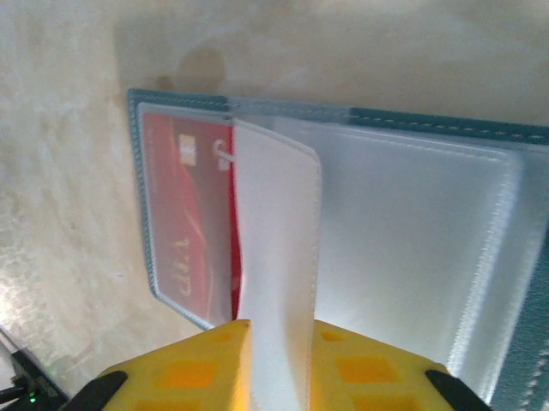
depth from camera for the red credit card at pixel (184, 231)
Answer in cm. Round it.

15 cm.

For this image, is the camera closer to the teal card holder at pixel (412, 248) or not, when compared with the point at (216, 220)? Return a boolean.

true

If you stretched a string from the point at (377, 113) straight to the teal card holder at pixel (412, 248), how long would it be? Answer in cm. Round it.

About 4 cm.

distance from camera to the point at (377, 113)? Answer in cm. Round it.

The point at (377, 113) sits about 9 cm away.

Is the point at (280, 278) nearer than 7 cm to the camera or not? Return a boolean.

false

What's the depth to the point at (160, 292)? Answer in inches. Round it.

I'd estimate 7 in.

